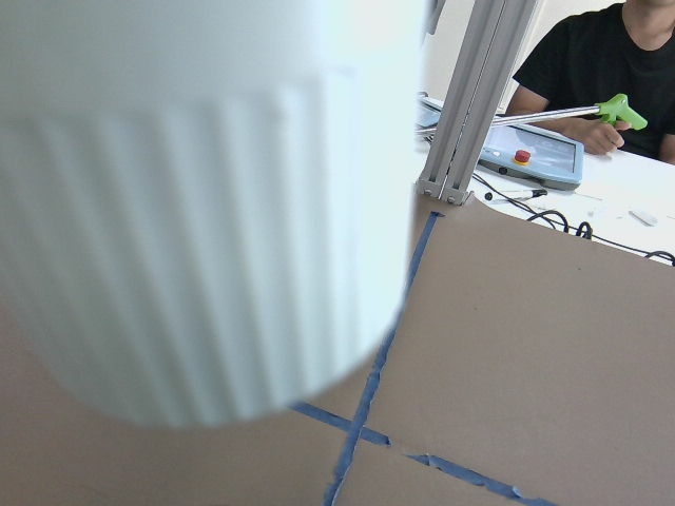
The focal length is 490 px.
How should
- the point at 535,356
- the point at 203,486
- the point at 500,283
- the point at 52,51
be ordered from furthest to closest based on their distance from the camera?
the point at 500,283
the point at 535,356
the point at 203,486
the point at 52,51

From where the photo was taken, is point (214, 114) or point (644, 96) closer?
point (214, 114)

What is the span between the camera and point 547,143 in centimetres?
108.5

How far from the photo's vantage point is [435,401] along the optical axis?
0.401m

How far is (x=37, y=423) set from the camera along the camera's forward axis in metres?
0.332

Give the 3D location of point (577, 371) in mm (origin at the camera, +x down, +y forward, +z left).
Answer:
(112, 453, -222)

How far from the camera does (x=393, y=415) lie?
15.12 inches

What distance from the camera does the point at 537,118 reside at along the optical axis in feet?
3.576

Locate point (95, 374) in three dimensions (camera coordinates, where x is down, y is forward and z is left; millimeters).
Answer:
(33, 130, 65)

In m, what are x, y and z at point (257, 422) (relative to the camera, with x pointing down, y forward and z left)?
(0.126, 0.360, 0.060)

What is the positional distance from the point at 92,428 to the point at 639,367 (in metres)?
0.481

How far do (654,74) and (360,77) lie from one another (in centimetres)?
143.4

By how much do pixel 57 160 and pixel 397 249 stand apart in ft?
0.308

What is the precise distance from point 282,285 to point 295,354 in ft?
0.079

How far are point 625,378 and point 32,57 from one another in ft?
1.688

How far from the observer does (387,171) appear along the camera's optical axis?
0.433 feet

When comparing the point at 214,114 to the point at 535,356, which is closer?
the point at 214,114

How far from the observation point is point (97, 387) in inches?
5.27

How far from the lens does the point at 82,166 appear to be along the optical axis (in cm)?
9.9

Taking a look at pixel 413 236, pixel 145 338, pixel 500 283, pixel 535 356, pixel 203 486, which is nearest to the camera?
pixel 145 338

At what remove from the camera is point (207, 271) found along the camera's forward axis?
11.5 centimetres

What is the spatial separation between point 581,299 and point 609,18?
108.0cm

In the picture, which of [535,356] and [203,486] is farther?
[535,356]
